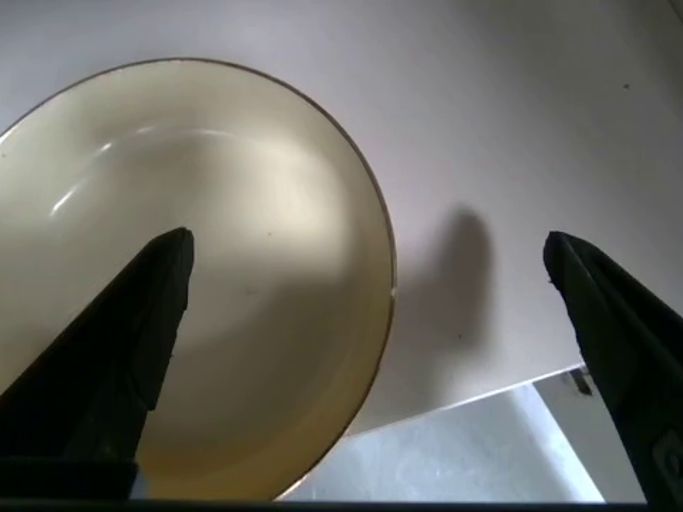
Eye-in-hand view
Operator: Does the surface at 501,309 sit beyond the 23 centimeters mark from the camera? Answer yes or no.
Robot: no
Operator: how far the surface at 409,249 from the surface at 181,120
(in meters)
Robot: roughly 0.10 meters
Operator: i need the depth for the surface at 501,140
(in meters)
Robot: roughly 0.17 meters
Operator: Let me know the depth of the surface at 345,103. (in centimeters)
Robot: roughly 18 centimeters
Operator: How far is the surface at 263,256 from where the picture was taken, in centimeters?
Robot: roughly 17 centimeters
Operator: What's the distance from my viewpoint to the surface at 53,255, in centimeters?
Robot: roughly 17 centimeters
